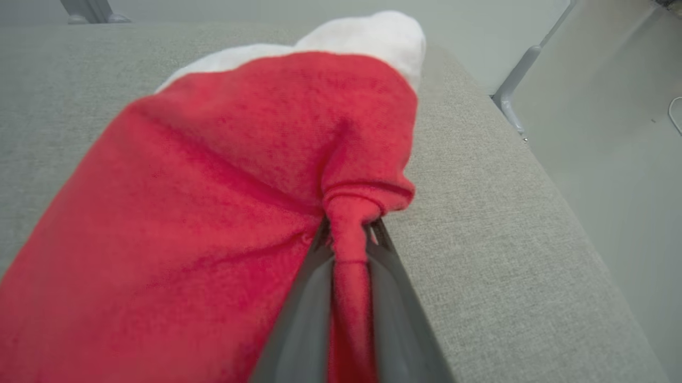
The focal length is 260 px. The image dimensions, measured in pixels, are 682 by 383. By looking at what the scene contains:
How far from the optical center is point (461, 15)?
0.581 m

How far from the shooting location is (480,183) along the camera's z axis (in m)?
0.199

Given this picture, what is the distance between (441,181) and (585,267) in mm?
112

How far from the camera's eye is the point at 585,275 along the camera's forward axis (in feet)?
0.554

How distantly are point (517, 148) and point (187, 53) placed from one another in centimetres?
28.9

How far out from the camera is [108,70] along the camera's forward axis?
0.183m

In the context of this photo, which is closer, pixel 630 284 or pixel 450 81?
pixel 450 81

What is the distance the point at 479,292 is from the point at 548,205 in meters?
0.105

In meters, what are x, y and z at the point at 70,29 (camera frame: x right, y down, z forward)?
(-0.224, -0.133, 0.203)

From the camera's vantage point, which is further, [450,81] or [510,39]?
[510,39]

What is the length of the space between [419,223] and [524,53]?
2.602 ft

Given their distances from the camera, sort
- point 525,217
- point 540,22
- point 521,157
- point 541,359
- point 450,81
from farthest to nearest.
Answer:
point 540,22 → point 450,81 → point 521,157 → point 525,217 → point 541,359

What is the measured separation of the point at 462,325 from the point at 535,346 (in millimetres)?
42

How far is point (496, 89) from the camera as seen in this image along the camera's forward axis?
79.1 centimetres

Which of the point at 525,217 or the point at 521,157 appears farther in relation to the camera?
the point at 521,157

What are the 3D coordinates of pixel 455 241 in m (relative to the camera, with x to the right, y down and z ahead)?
(0.072, 0.032, 0.166)

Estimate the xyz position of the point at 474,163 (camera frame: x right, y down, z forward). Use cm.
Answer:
(10.6, -2.1, 20.8)

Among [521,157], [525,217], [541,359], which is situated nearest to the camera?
[541,359]

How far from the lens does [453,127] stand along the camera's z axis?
0.746ft

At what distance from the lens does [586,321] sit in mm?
151

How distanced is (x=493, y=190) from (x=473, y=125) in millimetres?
71

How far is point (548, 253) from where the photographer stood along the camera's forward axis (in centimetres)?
17.4

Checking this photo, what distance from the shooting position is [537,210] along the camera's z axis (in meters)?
0.195
